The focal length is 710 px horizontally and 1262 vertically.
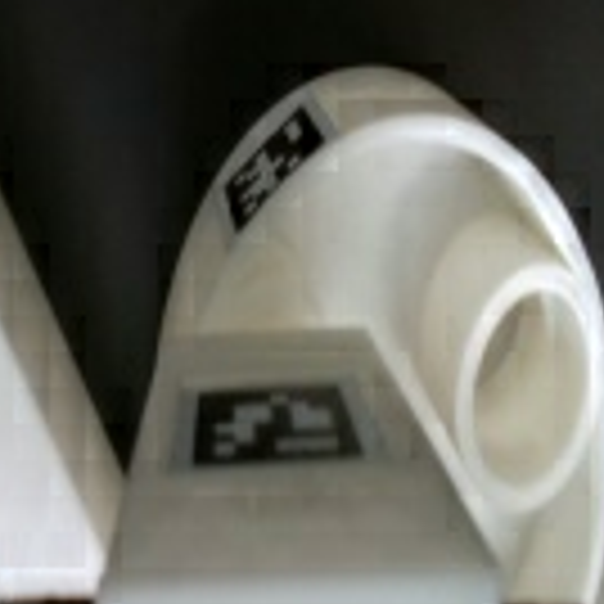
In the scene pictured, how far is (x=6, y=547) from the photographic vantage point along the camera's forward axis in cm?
13.8

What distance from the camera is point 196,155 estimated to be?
0.531 feet

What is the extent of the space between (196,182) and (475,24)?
70 millimetres

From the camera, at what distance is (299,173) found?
0.472 ft

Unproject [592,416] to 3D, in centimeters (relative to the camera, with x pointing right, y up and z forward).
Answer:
(6.5, -1.4, 16.8)

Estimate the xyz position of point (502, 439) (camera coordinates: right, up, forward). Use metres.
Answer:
(0.048, -0.018, 0.176)

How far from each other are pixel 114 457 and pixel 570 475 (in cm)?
11.1

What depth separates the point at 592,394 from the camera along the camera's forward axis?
166 millimetres

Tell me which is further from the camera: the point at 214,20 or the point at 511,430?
the point at 511,430

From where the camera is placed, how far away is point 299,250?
0.163 m

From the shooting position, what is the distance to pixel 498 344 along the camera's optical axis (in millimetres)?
189

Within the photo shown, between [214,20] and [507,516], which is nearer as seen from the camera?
[214,20]

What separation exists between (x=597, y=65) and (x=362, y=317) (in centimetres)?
6.9

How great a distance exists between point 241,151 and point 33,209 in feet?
0.155

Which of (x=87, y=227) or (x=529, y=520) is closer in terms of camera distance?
(x=87, y=227)

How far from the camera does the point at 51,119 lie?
15.1 centimetres

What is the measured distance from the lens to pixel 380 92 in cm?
15.7

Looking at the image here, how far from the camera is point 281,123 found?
159 mm

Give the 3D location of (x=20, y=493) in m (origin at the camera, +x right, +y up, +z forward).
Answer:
(-0.055, -0.021, 0.137)

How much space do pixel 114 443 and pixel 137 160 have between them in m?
0.041

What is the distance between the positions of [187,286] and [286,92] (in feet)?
0.113
